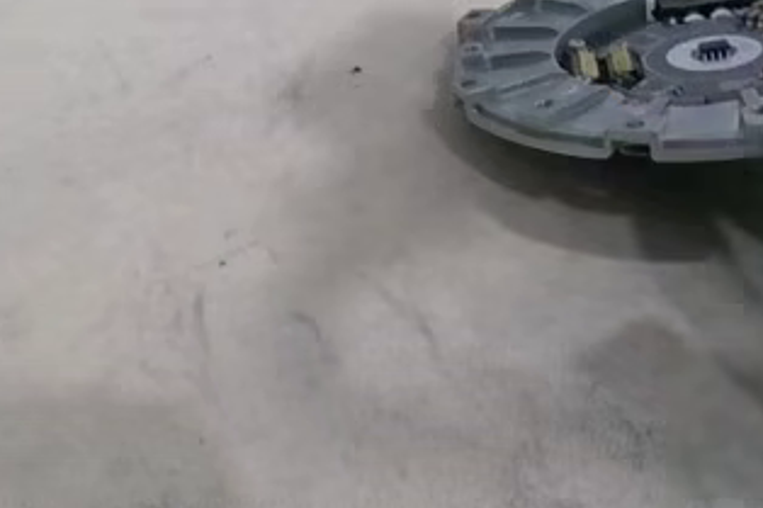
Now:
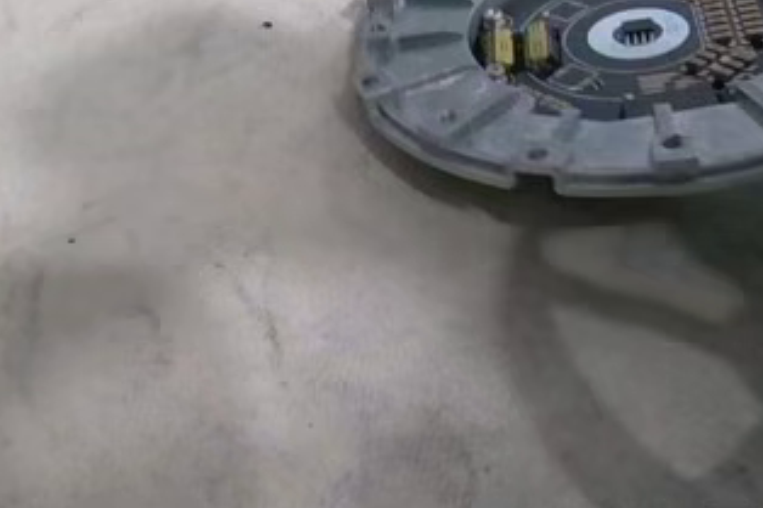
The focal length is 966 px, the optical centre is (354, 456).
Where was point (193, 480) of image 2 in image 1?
[375, 454]
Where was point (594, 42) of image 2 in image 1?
[673, 60]
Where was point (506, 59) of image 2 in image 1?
[592, 73]
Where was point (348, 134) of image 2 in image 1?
[450, 158]
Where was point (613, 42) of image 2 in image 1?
[691, 60]
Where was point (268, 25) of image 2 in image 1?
[357, 70]
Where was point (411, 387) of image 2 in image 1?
[553, 364]
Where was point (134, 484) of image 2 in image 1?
[323, 462]
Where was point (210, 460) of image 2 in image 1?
[386, 437]
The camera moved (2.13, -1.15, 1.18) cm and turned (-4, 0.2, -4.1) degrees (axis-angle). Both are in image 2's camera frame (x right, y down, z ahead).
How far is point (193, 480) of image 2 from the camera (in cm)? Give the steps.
Match in image 1: (375, 454)
Lens distortion: small
Without the rotation = (375, 454) rotated by (4, -0.2, 4.1) degrees = (374, 388)
Disparity in x = 374 - 193 = 181 px
Pixels from centre = 374 - 354 = 20 px
Depth = (focal length * move right - pixels from centre * move ahead) / disparity = (966 * 2.13 - 20 * 1.18) / 181 = (2057.58 - 23.6) / 181 = 2033.98 / 181 = 11.2 cm
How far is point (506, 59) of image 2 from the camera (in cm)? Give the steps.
Match in image 1: (592, 73)
Lens distortion: small
Without the rotation = (592, 73) rotated by (4, -0.2, 4.1) degrees = (626, 12)
Disparity in x = 626 - 506 = 120 px
Pixels from centre = 626 - 354 = 272 px
Depth = (focal length * move right - pixels from centre * move ahead) / disparity = (966 * 2.13 - 272 * 1.18) / 120 = (2057.58 - 320.96) / 120 = 1736.62 / 120 = 14.5 cm
